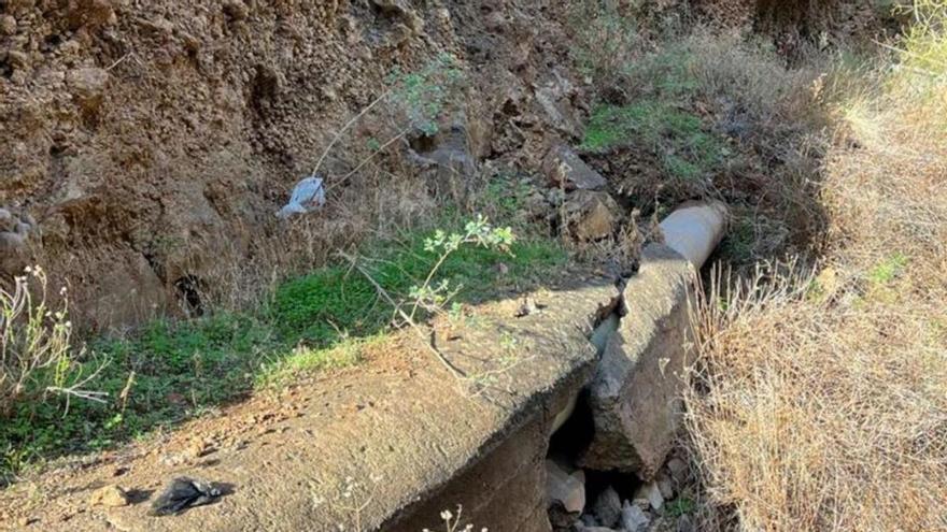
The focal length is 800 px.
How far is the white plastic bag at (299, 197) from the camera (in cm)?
450.0
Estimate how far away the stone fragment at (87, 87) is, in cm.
344.3
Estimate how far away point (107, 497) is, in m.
2.12
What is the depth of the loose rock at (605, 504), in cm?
360.9
